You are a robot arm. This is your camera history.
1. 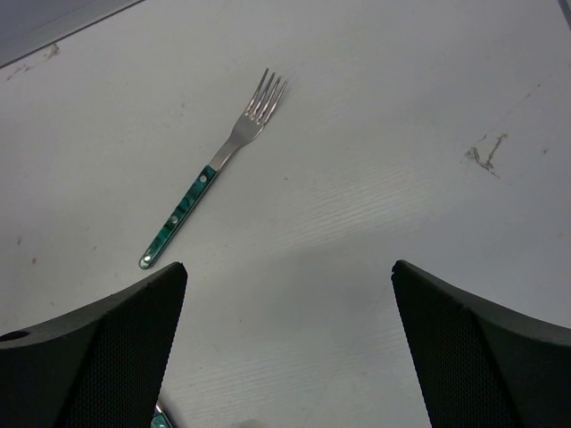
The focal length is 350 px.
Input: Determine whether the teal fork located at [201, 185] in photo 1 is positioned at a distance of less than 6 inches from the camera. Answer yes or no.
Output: No
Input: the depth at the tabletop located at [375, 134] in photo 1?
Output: Around 12.0 inches
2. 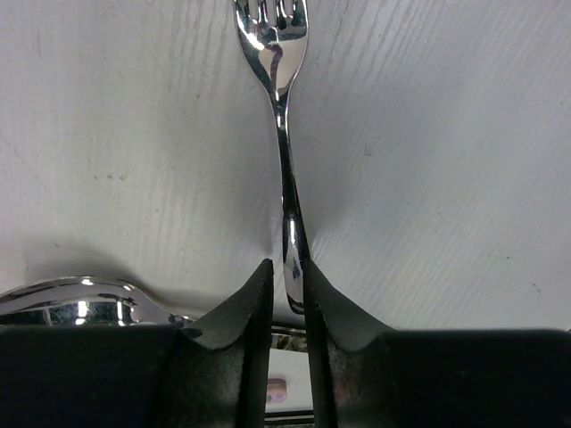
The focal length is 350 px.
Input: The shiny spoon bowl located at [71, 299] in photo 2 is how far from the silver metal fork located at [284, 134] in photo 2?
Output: Around 4.3 inches
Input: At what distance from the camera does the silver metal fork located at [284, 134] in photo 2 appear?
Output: Around 5.0 inches
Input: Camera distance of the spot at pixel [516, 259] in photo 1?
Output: Around 11.1 inches
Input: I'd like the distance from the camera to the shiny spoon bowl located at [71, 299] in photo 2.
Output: Around 5.6 inches
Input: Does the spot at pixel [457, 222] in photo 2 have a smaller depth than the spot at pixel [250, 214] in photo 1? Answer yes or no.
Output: Yes
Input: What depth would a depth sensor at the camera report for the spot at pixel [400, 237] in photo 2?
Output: Around 6.1 inches
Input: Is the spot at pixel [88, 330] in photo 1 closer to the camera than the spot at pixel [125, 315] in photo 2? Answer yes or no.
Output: Yes
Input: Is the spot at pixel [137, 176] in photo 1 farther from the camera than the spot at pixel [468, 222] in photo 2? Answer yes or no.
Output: Yes
